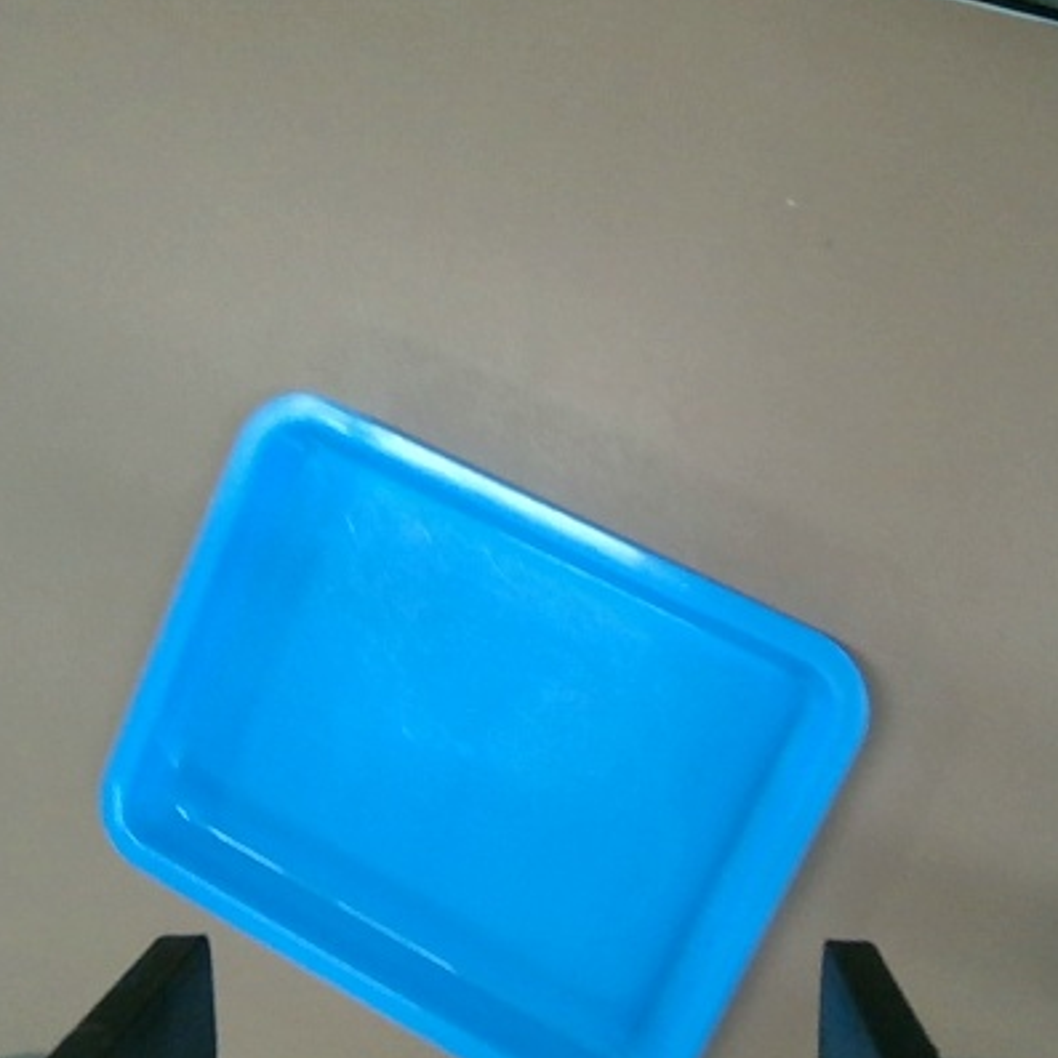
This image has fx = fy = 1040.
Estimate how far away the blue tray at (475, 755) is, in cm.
51.5
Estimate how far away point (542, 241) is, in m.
0.505
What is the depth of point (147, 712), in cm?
53.5
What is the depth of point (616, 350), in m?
0.499
